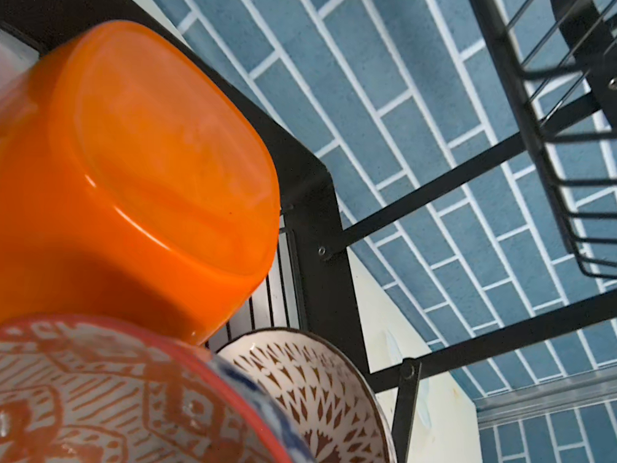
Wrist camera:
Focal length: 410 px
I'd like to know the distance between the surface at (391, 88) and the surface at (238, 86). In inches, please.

Roughly 6 in in a straight line.

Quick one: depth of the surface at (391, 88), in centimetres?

Around 40 cm.

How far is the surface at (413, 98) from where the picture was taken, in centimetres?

Approximately 40 cm.

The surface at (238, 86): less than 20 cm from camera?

No.

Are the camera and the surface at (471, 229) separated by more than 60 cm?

No.

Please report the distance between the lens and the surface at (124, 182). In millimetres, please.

The surface at (124, 182) sits about 110 mm away.

